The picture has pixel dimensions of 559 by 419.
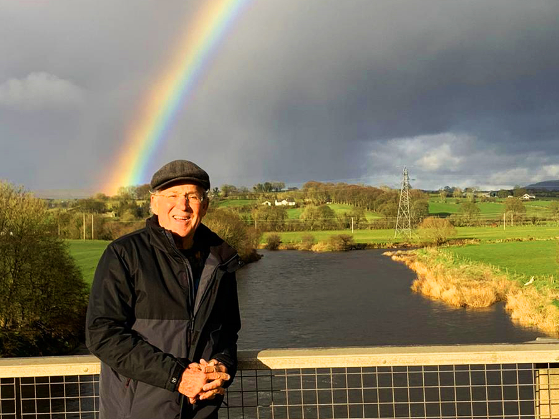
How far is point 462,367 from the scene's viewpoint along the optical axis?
19250mm

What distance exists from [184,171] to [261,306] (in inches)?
1349

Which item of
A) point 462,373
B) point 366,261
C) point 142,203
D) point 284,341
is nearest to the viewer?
point 462,373

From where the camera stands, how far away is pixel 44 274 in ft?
92.2

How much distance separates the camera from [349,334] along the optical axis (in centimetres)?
2890

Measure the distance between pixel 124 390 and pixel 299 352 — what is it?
0.95 metres

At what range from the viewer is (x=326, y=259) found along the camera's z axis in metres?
68.4

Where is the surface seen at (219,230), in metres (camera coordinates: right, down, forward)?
(-5.53, 1.95, 57.24)

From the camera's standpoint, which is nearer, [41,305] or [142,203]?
[41,305]

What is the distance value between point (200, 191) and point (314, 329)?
2778 centimetres

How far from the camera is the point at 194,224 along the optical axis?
9.03 feet

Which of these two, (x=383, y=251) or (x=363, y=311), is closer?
(x=363, y=311)

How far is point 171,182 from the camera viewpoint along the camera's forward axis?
2734mm

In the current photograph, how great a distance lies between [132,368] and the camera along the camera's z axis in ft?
7.96

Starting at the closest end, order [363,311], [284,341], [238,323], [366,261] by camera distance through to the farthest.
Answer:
[238,323] < [284,341] < [363,311] < [366,261]

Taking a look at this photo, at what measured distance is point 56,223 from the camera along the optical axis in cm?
3110

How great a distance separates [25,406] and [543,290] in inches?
1232

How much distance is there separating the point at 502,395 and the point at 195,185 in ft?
7.91

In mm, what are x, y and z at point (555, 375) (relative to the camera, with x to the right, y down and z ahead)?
(1409, 852, 3276)

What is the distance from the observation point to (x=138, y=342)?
8.03 feet

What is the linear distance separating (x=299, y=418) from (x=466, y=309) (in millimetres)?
23046

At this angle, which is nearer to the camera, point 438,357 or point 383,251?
point 438,357

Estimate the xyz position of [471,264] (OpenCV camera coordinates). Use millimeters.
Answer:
(16263, 4691, 53897)
